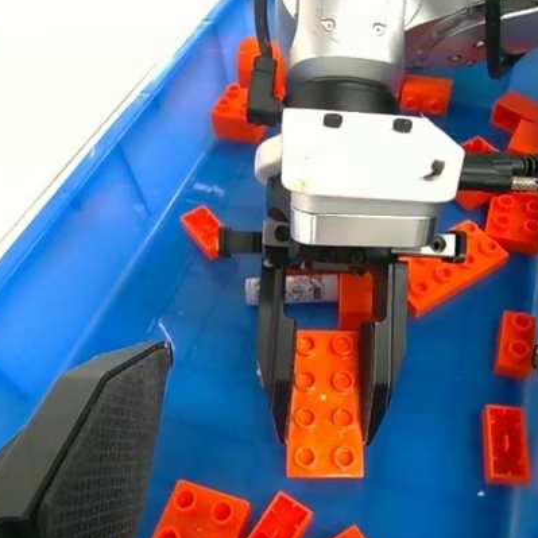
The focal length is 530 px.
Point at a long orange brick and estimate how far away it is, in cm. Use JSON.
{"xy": [326, 399], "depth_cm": 21.4}
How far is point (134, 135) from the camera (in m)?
0.258
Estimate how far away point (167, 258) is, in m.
0.280
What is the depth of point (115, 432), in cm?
7.4
